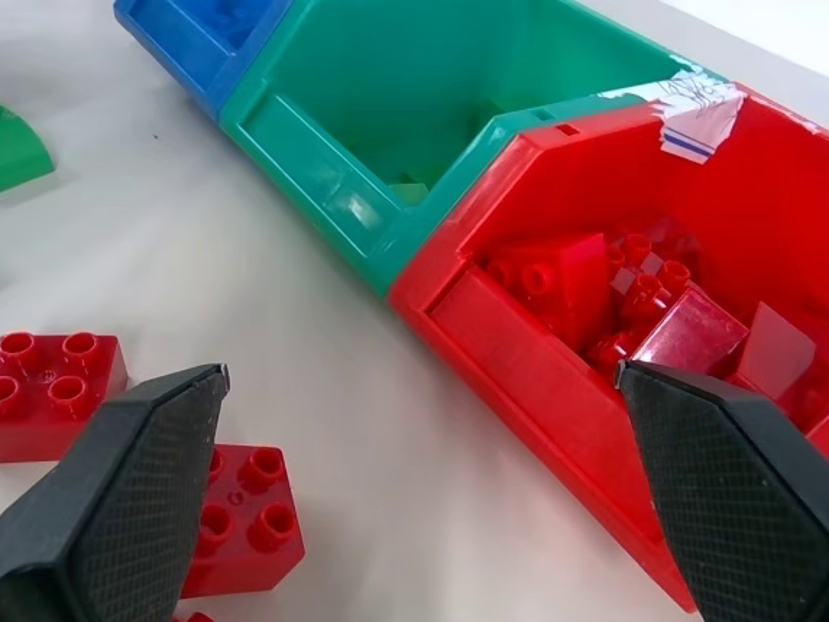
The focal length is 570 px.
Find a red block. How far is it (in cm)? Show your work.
Pixel: (45, 384)
Opposite edges: (45, 336), (45, 459)
Apparent size = 459 - 336 = 123 px
Physical size ≈ 3.5 cm
Depth = focal length * physical size / apparent size = 570 * 3.5 / 123 = 16.2 cm
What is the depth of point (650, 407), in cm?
9.4
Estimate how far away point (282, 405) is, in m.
0.18
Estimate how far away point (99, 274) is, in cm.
20.7
